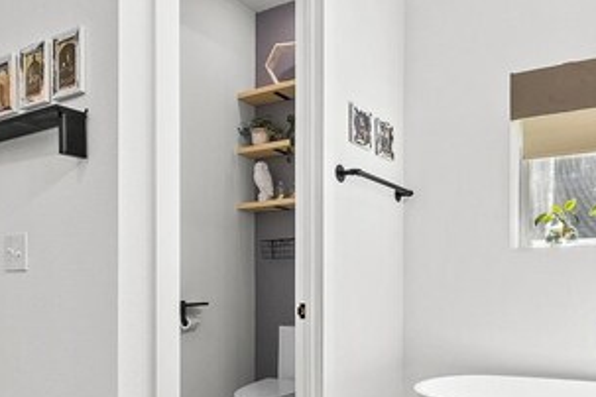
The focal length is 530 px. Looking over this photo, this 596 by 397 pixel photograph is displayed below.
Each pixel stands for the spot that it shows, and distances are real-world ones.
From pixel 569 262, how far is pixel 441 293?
677 mm

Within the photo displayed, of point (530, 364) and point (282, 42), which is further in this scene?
point (282, 42)

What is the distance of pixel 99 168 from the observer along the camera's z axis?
5.10ft

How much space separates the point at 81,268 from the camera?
1.55 meters

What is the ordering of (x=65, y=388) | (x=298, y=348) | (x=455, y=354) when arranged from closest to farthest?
(x=65, y=388), (x=298, y=348), (x=455, y=354)

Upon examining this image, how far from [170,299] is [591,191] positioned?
2136 mm

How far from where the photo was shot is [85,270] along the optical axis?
1.54 meters

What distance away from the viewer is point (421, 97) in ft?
9.98

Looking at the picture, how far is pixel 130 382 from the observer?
4.75 ft

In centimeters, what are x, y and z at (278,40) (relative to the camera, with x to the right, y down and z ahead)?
(-10, -102, 375)

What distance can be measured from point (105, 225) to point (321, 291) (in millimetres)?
1008

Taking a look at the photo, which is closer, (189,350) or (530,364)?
(530,364)

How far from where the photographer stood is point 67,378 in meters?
1.55

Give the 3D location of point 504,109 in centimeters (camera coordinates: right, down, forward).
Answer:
(109, -46, 276)

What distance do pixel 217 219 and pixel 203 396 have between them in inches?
41.9

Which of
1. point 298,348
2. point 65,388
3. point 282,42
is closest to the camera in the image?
point 65,388

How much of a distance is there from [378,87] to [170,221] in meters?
1.60

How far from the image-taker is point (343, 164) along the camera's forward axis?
8.09 ft

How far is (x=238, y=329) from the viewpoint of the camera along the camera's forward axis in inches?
134

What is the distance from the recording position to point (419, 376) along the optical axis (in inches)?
109

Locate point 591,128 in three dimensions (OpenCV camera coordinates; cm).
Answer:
(145, -34, 254)

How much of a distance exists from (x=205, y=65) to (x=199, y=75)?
0.09 metres

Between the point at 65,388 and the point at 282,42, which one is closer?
the point at 65,388
